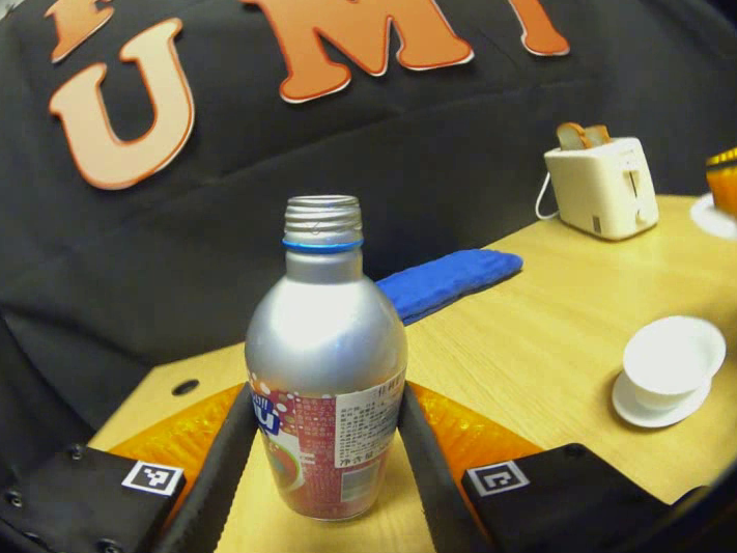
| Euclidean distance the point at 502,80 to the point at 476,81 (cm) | 6 |
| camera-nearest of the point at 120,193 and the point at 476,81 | point at 120,193 |
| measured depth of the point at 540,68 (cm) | 45 |
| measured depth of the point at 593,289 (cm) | 33 |
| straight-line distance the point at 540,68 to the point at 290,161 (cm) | 52 |
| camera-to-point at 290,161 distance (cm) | 47 |
